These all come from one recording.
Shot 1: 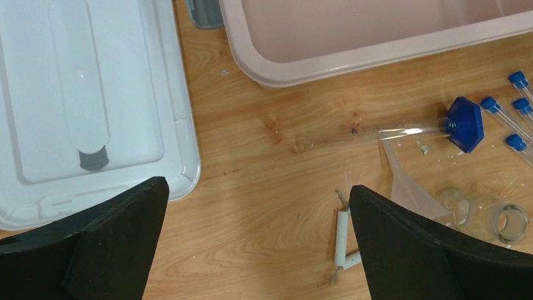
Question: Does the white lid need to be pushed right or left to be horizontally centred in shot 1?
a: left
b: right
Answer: b

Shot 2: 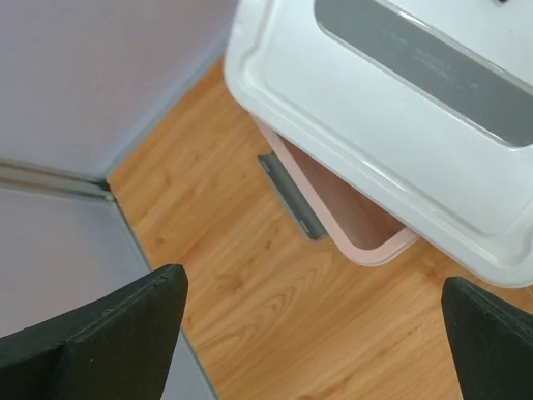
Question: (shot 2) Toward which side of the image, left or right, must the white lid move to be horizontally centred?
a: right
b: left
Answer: b

